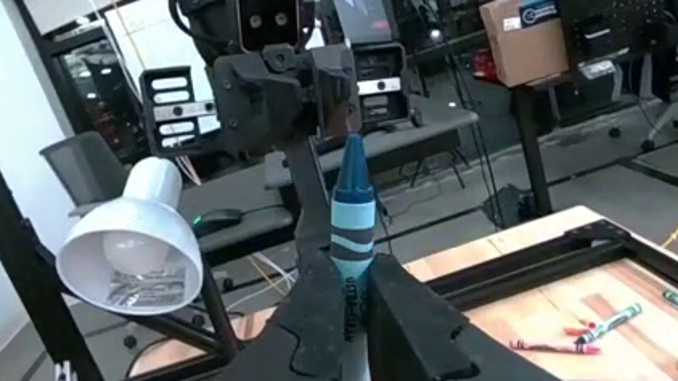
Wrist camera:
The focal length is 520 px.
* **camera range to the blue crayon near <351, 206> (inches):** 3.8
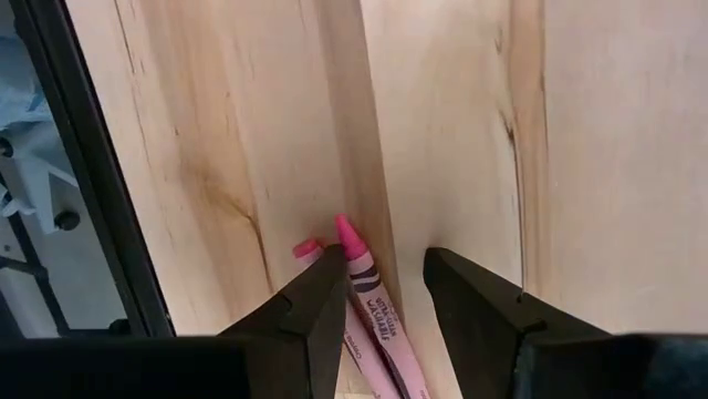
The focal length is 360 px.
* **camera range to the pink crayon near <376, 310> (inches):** 4.2
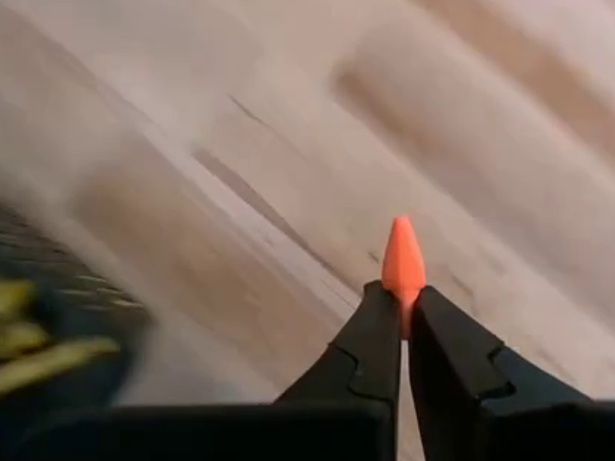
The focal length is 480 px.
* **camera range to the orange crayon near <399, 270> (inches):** 3.9
